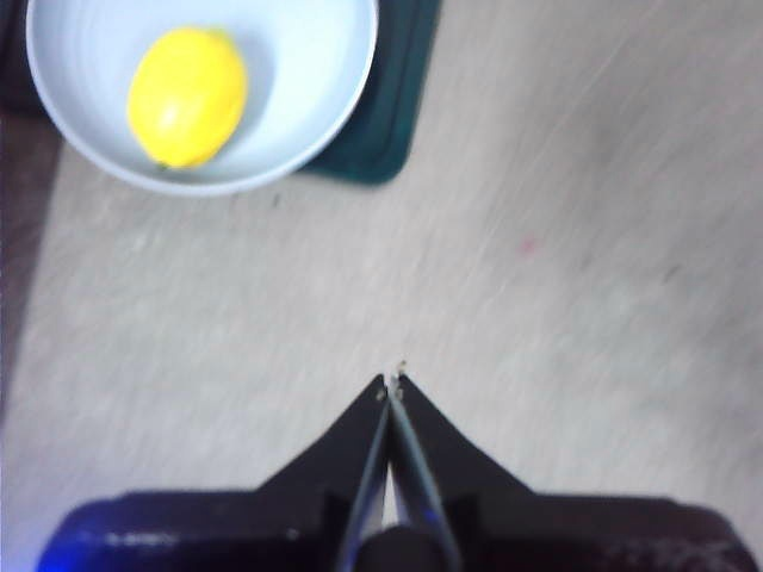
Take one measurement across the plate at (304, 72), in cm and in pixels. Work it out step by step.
Real size ≈ 17.8 cm
Opposite edges: (41, 98), (358, 98)
Apparent size = 358 − 41 = 317 px
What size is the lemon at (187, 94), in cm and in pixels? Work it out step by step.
Real size ≈ 7.1 cm
Opposite edges: (181, 166), (193, 27)
Apparent size = √((193 − 181)² + (166 − 27)²) = 140 px
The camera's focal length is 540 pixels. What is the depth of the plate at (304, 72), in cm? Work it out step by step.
Distance = focal length × real size ÷ apparent size = 540 × 17.8 ÷ 317 = 30.3 cm
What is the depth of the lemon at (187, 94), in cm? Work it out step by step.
Distance = focal length × real size ÷ apparent size = 540 × 7.1 ÷ 140 = 27.4 cm
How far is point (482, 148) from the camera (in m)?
0.34
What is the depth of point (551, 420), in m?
0.33
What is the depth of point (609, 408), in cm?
32.6
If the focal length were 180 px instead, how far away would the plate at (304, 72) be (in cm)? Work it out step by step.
Distance = focal length × real size ÷ apparent size = 180 × 17.8 ÷ 317 = 10.1 cm
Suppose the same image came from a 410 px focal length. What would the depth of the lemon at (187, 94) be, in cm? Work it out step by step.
Distance = focal length × real size ÷ apparent size = 410 × 7.1 ÷ 140 = 20.8 cm
